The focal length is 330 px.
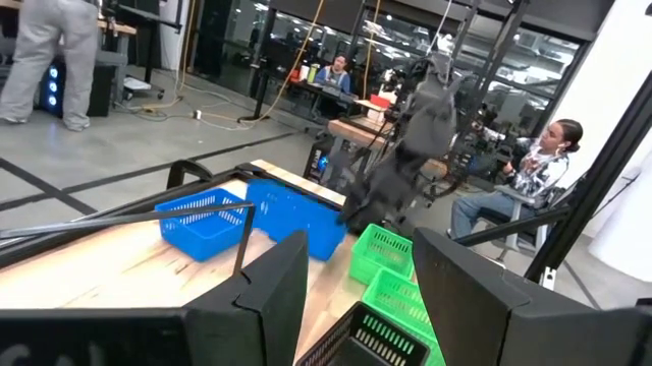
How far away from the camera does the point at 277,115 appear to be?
4769 millimetres

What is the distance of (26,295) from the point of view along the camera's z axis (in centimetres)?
37.2

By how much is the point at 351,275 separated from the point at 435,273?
54.3 cm

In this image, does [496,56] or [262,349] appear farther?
[496,56]

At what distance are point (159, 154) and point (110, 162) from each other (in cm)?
42.8

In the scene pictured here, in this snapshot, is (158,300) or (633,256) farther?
(633,256)

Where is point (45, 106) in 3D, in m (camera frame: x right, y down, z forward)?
(-2.380, -0.670, 2.734)

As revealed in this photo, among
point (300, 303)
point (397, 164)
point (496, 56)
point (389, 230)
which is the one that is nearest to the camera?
point (300, 303)

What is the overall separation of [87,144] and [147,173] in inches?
23.23

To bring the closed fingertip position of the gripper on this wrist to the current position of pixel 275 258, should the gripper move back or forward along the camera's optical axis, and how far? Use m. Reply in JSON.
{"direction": "back", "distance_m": 0.029}

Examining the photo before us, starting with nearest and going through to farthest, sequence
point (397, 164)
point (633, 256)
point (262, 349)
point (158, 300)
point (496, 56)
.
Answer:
1. point (262, 349)
2. point (158, 300)
3. point (397, 164)
4. point (496, 56)
5. point (633, 256)

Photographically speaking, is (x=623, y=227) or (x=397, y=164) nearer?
(x=397, y=164)

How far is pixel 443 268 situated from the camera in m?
0.082

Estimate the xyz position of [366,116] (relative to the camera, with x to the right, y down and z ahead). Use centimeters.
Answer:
(26.6, -50.5, 238.8)

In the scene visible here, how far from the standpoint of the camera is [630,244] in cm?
350.6

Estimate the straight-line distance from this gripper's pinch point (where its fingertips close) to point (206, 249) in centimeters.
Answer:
45.5

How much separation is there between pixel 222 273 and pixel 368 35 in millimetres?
4126

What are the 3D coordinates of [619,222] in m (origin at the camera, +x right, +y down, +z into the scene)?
(3.235, 0.403, 3.634)

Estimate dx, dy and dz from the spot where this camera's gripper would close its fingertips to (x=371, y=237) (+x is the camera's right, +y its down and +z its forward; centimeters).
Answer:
(8.0, 9.2, 60.4)

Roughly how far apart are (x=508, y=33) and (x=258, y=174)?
6.296 ft

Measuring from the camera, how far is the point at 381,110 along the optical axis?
2.364m

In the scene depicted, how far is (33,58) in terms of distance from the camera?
2.318 meters

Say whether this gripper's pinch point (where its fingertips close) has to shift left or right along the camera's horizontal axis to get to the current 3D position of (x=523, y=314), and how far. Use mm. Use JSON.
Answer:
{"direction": "right", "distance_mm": 22}

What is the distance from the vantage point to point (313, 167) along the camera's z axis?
9.189 feet

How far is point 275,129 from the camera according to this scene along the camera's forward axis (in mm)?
4414

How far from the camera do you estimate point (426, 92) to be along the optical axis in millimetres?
507

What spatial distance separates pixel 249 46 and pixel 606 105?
4.309 m
